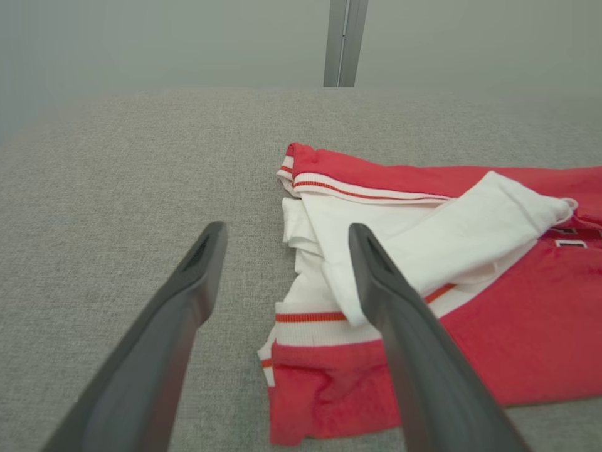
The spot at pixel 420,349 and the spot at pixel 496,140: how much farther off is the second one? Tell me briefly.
It's 224 millimetres farther away.
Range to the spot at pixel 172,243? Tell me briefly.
192 millimetres.
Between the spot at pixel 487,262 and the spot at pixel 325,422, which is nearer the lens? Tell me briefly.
Closer: the spot at pixel 325,422
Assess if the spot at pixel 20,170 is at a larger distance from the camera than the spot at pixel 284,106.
No
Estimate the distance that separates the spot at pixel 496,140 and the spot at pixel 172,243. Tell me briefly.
Around 297 millimetres, point to point.
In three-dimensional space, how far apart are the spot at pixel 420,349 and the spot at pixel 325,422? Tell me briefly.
Roughly 88 millimetres.
